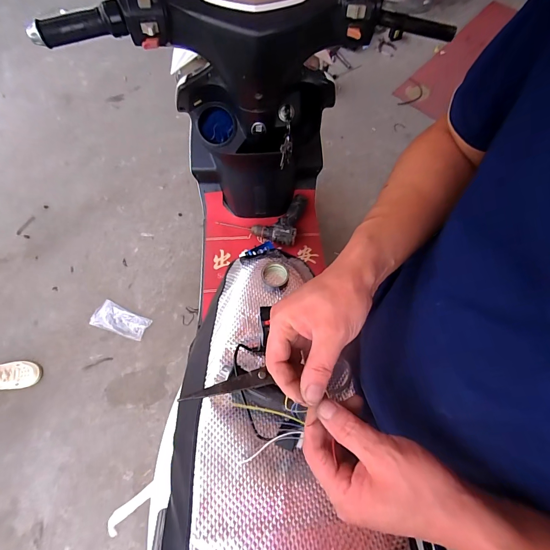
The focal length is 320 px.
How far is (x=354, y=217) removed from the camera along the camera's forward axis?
140.9 centimetres

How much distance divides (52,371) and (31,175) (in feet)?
3.14

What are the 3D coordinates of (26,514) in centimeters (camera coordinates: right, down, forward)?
(-76.7, 73.7, 98.0)

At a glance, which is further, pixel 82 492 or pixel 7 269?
pixel 7 269

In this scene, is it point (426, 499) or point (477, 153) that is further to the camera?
point (477, 153)

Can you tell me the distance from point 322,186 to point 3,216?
4.630ft

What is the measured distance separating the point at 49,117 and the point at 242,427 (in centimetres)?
194.1

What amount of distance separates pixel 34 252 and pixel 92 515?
1.02 meters

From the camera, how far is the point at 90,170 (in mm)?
1535

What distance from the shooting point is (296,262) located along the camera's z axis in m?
0.62

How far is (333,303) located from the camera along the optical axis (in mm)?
261

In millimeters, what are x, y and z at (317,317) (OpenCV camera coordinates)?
(35, 35, 261)

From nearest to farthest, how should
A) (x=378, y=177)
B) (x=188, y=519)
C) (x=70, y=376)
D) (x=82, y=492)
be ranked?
(x=188, y=519) < (x=82, y=492) < (x=70, y=376) < (x=378, y=177)

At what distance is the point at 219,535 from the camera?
14.30 inches

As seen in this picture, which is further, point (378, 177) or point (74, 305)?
point (378, 177)

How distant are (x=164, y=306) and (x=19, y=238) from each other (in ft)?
2.25

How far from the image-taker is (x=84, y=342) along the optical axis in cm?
122.6

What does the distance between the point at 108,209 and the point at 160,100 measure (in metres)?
0.71

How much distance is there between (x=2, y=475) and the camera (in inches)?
39.68

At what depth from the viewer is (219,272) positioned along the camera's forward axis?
3.322 feet

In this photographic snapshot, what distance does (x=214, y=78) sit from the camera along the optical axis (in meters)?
0.67

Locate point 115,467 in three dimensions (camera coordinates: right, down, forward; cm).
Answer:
(-53.2, 64.1, 105.9)

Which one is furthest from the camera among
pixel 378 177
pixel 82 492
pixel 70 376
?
pixel 378 177
